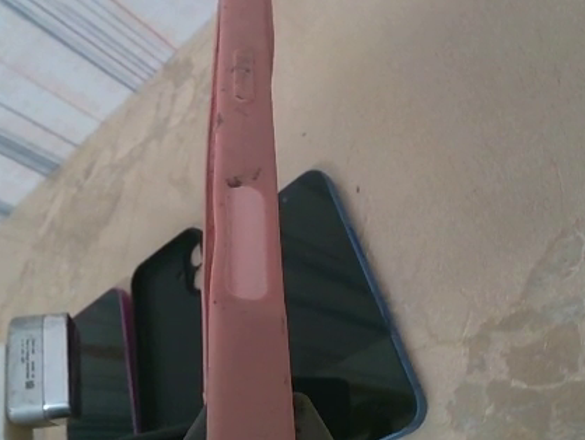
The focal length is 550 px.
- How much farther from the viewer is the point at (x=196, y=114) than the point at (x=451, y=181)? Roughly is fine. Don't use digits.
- fifteen centimetres
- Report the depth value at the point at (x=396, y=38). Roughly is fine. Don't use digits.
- thirty-two centimetres
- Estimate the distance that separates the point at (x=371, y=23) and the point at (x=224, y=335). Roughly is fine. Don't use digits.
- thirty-one centimetres
